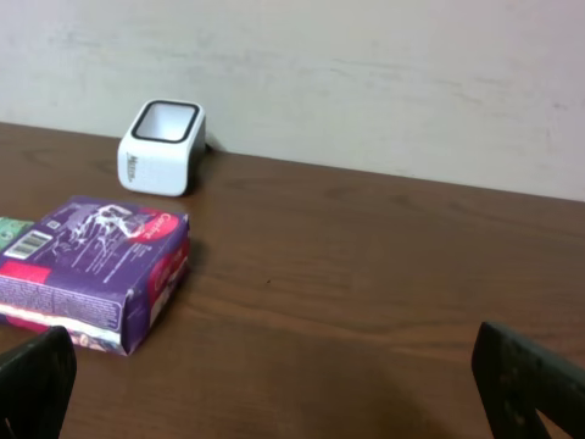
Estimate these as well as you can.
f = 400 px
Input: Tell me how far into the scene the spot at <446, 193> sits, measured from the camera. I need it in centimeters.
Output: 55.2 centimeters
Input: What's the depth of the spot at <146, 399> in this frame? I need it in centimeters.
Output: 25.1 centimeters
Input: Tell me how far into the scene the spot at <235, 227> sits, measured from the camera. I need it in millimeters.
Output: 431 millimeters
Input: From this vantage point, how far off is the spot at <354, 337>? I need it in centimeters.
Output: 31.3 centimeters
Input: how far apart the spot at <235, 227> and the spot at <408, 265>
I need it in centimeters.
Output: 18.4 centimeters
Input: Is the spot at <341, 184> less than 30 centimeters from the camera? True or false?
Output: false
